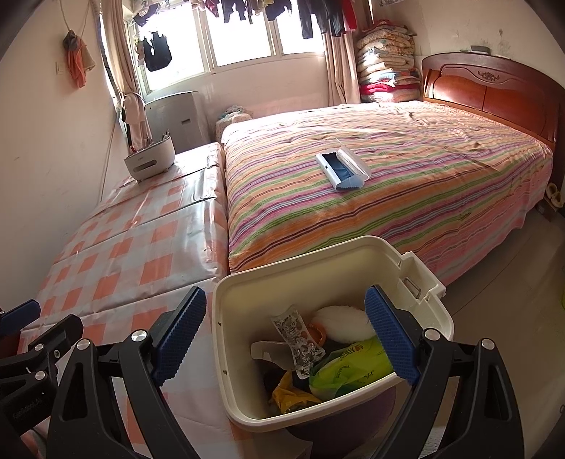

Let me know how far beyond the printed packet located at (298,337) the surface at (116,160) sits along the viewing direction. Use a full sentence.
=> Measured from the camera, the surface at (116,160) sits behind the printed packet located at (298,337) by 88.9 cm.
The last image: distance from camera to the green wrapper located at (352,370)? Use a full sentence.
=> The z-distance from the camera to the green wrapper located at (352,370) is 21.8 cm.
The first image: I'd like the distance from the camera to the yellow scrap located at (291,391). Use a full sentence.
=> Seen from the camera, the yellow scrap located at (291,391) lies at a depth of 23.5 cm.
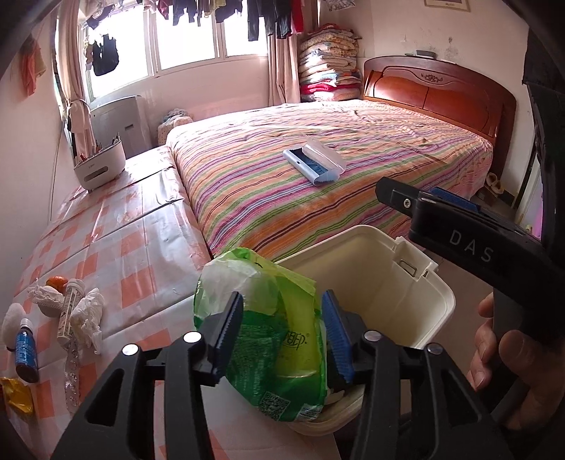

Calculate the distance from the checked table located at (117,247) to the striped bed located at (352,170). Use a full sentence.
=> The vector from the checked table located at (117,247) to the striped bed located at (352,170) has a length of 47.1 cm.
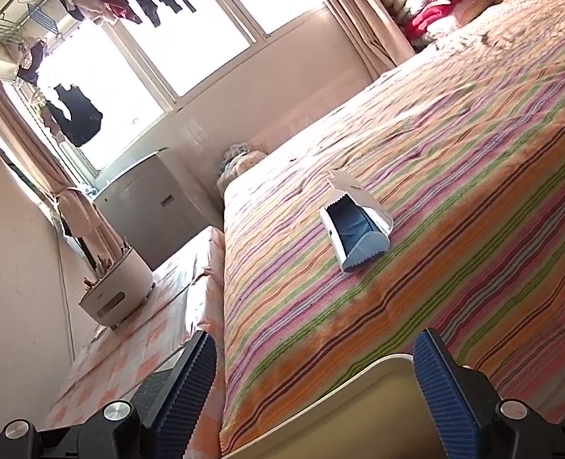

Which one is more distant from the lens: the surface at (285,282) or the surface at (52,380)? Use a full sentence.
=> Ranking the surface at (285,282) and the surface at (52,380) by depth, the farther comes out as the surface at (52,380).
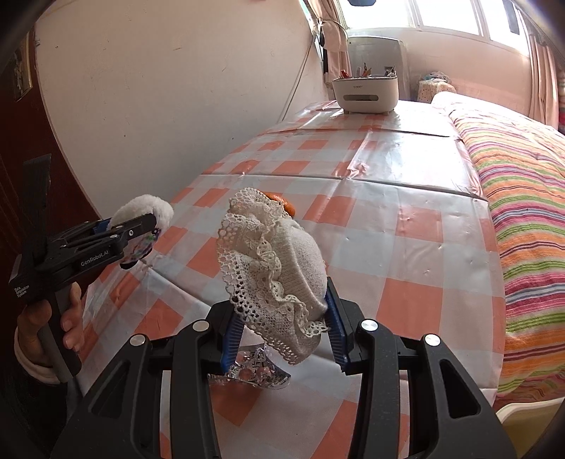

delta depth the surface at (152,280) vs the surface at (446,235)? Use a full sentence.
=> Subtracting the depth of the surface at (446,235) from that of the surface at (152,280) gives 6.5 cm.
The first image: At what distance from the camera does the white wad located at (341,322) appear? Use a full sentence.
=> Seen from the camera, the white wad located at (341,322) lies at a depth of 26.4 cm.
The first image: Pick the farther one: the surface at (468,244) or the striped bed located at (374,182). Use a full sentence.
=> Between the surface at (468,244) and the striped bed located at (374,182), the one lying at greater depth is the surface at (468,244).
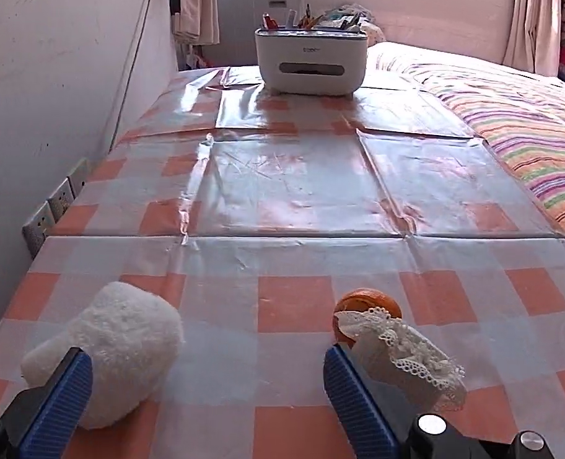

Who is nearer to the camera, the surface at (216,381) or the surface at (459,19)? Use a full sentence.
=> When the surface at (216,381) and the surface at (459,19) are compared by distance to the camera, the closer is the surface at (216,381).
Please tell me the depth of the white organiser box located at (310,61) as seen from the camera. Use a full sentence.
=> Along the camera's viewing axis, the white organiser box located at (310,61) is 61.6 cm out.
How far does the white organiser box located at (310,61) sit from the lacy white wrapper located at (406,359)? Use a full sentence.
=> The estimated distance from the white organiser box located at (310,61) to the lacy white wrapper located at (406,359) is 56.7 cm.
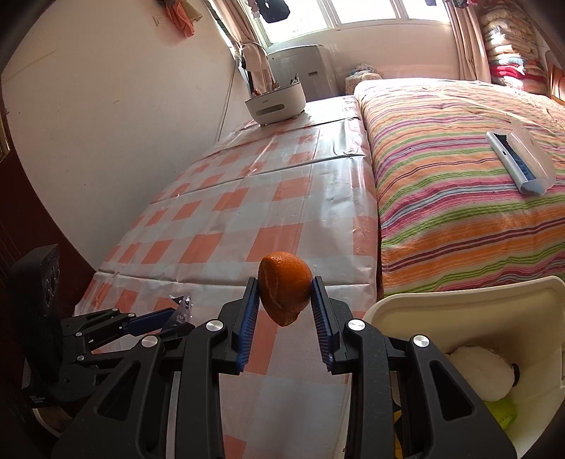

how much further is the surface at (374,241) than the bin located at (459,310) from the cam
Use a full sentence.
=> The depth gap between the bin located at (459,310) and the farther surface at (374,241) is 8.6 cm.
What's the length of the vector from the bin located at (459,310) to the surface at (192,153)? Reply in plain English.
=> Straight-line distance, the bin located at (459,310) to the surface at (192,153): 109.0 cm.
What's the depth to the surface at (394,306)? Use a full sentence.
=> The surface at (394,306) appears at a camera distance of 13.4 cm.
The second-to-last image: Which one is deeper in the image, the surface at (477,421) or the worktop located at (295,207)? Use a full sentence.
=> Seen from the camera, of the worktop located at (295,207) and the surface at (477,421) the further one is the worktop located at (295,207).
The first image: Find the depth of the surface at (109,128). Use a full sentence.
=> The depth of the surface at (109,128) is 107.1 cm.
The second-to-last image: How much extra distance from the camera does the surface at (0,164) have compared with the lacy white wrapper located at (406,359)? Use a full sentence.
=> How much farther the surface at (0,164) is than the lacy white wrapper located at (406,359) from the camera: 28.3 cm.
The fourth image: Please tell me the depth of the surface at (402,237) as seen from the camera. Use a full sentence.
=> Relative to the camera, the surface at (402,237) sits at a depth of 20.6 cm.
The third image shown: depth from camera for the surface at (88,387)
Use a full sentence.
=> The estimated depth of the surface at (88,387) from the camera is 63.8 cm.
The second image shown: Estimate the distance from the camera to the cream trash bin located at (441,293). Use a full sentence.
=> The z-distance from the camera to the cream trash bin located at (441,293) is 19.6 cm.
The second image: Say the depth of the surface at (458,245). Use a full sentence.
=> The surface at (458,245) lies at roughly 6.8 cm from the camera.
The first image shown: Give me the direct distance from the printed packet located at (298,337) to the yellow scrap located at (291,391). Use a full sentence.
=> The estimated distance from the yellow scrap located at (291,391) to the printed packet located at (298,337) is 7.8 cm.
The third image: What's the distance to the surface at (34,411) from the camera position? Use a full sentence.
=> The camera's distance to the surface at (34,411) comes out to 83.5 cm.
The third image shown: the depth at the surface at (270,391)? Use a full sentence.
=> As far as I can tell, the surface at (270,391) is 30.4 cm from the camera.
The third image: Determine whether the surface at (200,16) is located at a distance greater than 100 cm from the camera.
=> Yes.
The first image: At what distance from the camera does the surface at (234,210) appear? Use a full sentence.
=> As far as I can tell, the surface at (234,210) is 43.3 cm from the camera.
